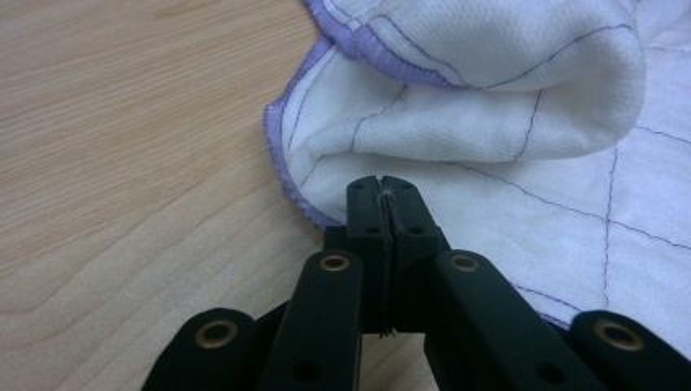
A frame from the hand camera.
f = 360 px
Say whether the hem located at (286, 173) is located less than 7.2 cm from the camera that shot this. no
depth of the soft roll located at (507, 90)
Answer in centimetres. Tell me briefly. Roughly 9.6 cm.
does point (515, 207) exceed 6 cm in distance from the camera yes
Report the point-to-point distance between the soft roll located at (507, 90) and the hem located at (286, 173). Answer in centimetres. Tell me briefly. Close to 6.9 cm.
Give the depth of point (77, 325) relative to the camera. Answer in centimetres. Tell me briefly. I'd estimate 10.0 cm.
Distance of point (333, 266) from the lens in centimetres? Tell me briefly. Roughly 7.4 cm.
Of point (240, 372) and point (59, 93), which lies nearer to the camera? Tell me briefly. Pretty sure it's point (240, 372).
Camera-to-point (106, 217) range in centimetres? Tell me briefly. Estimated at 11.5 cm.
